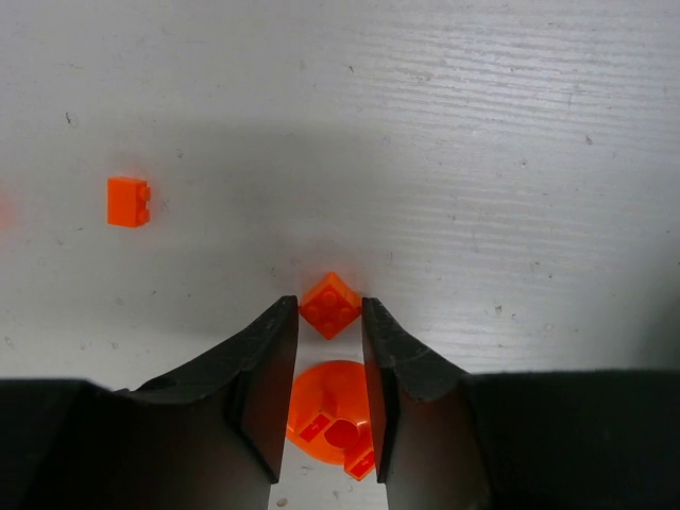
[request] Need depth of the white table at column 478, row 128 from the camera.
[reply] 13.5 cm
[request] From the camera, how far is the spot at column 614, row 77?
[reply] 12.9 cm
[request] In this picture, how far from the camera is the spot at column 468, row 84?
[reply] 13.1 cm
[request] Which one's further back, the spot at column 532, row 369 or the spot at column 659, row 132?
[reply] The spot at column 532, row 369
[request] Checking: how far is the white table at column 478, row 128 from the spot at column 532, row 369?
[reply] 9.2 cm
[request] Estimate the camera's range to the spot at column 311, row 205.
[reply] 14.4 cm
